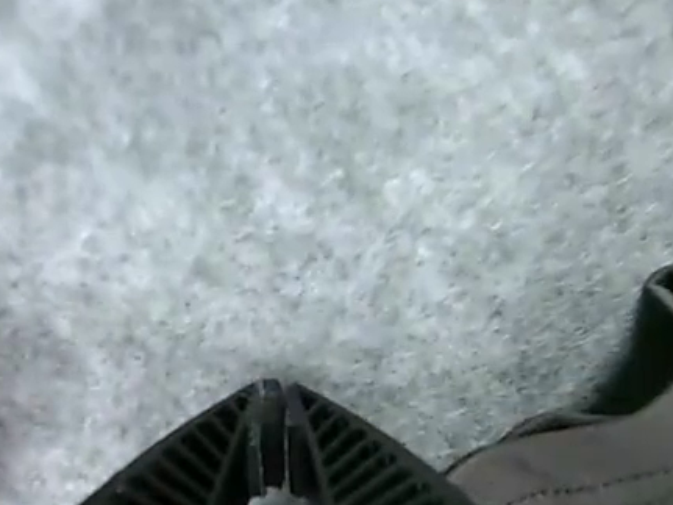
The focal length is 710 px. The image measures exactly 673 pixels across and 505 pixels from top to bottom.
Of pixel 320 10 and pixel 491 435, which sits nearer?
pixel 320 10

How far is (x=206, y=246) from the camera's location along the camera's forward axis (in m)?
0.111

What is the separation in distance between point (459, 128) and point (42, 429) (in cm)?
8.3

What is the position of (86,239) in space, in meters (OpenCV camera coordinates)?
(-0.038, -0.002, 0.108)

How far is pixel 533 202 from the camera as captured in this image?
116mm

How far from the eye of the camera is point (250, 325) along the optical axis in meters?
0.114

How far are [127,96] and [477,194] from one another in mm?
56

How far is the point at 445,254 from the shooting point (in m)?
0.116

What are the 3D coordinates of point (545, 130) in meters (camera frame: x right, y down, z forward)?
(0.033, -0.019, 0.113)

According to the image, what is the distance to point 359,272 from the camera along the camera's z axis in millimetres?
115

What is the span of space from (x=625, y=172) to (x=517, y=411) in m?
0.044

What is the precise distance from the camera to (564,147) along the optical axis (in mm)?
115

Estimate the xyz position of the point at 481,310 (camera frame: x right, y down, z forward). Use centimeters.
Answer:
(2.4, 1.0, 12.0)

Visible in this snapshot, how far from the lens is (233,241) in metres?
0.111

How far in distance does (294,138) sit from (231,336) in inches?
1.31

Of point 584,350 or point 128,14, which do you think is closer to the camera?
point 128,14

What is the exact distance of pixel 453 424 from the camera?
0.409 feet

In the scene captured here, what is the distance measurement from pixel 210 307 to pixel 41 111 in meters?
0.038

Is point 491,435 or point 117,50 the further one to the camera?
point 491,435

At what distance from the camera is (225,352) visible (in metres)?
0.115

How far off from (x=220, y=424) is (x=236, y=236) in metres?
0.030
